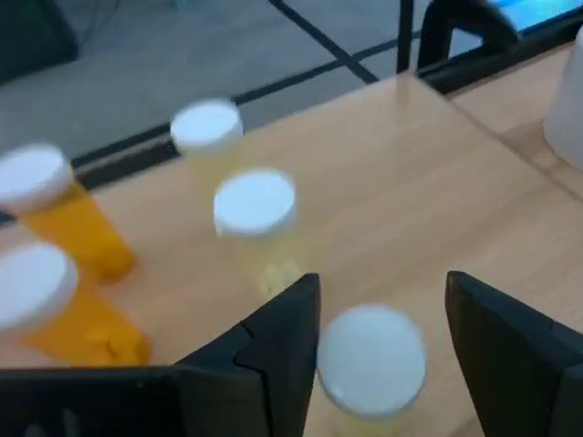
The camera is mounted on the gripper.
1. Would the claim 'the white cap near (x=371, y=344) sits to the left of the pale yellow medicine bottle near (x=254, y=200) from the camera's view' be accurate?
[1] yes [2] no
[2] no
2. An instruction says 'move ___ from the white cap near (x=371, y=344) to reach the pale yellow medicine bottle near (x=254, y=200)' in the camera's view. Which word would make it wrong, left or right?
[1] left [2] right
[2] right
